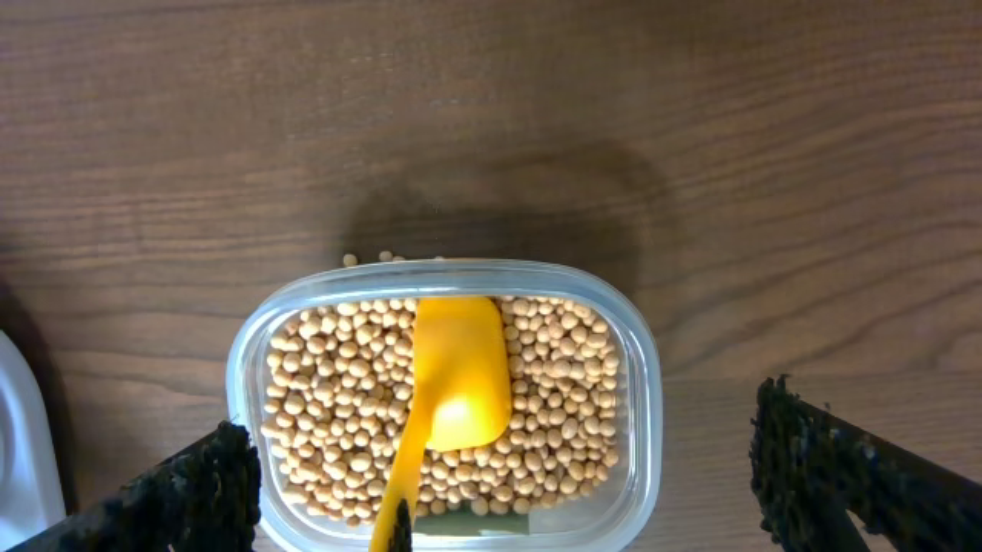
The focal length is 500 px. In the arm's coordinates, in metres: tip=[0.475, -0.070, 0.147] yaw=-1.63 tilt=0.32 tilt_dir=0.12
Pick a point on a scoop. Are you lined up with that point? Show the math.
Scoop: pixel (462, 388)
Where the gripper would land: (502, 331)
Error right in the image ≈ -0.014 m
Error up in the image ≈ -0.018 m
Image right, in the arm's axes = (cos(yaw), sin(yaw)) = (cos(-1.63), sin(-1.63)) = (-0.059, -0.998)
Image up, in the arm's axes = (-sin(yaw), cos(yaw)) = (0.998, -0.059)
Move = error right × image right + error up × image up = -0.014 × (-0.059, -0.998) + (-0.018) × (0.998, -0.059) = (-0.017, 0.015) m
Goal = tip + move = (0.475, -0.070) + (-0.017, 0.015) = (0.458, -0.055) m
Length of the move = √((-0.017)² + 0.015²) = 0.023 m
Lined up (within 0.02 m)? 0.023 ≥ 0.02, so no
